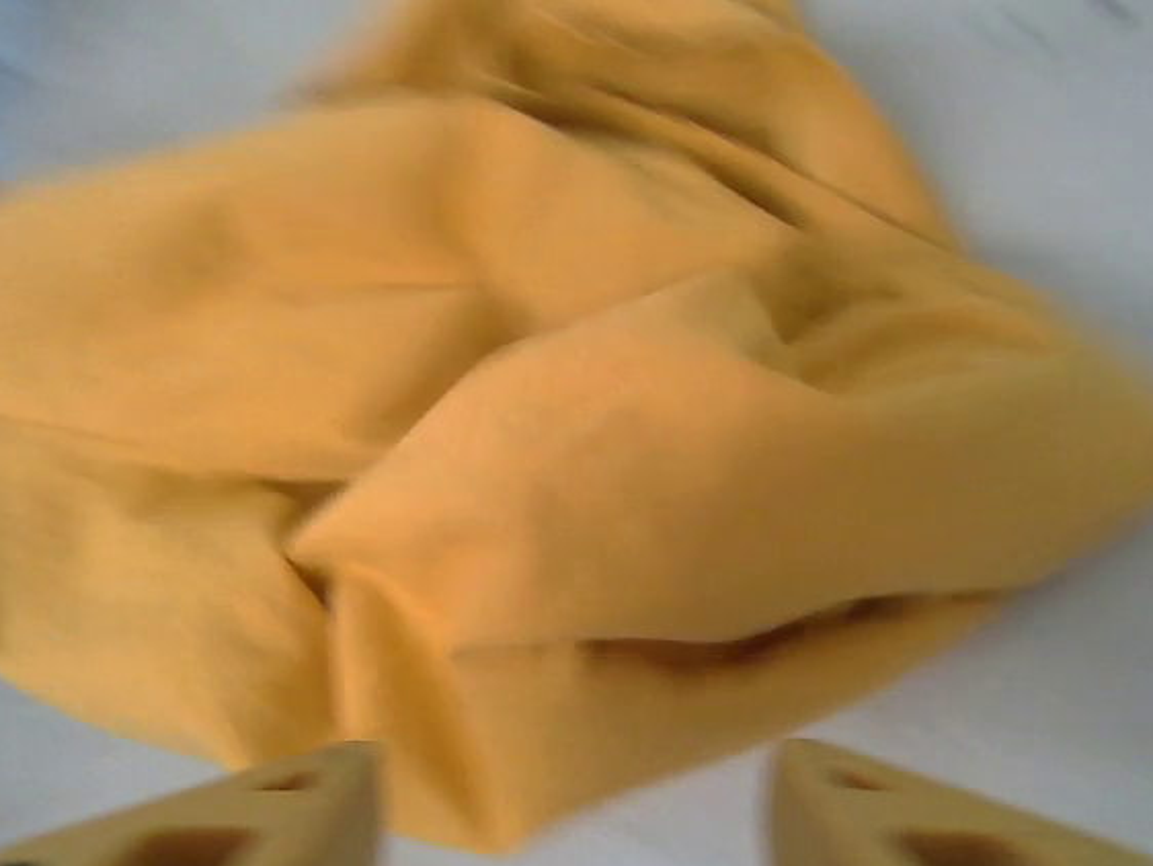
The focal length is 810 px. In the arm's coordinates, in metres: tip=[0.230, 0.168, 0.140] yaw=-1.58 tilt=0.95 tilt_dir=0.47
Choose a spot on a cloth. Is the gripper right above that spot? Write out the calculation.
Cloth: at (544, 411)
Where the gripper would land: (863, 773)
Error right in the image: about -0.026 m
Error up in the image: about 0.064 m
Image right, in the arm's axes = (cos(yaw), sin(yaw)) = (cos(-1.58), sin(-1.58)) = (-0.009, -1.000)
Image up, in the arm's axes = (-sin(yaw), cos(yaw)) = (1.000, -0.009)
Move = error right * image right + error up * image up = -0.026 * (-0.009, -1.000) + 0.064 * (1.000, -0.009) = (0.064, 0.025) m
Target = tip + move = (0.230, 0.168) + (0.064, 0.025) = (0.294, 0.193) m
Length of the move = sqrt(0.064^2 + 0.025^2) = 0.069 m
Lined up (within 0.02 m)? 0.069 >= 0.02, so no
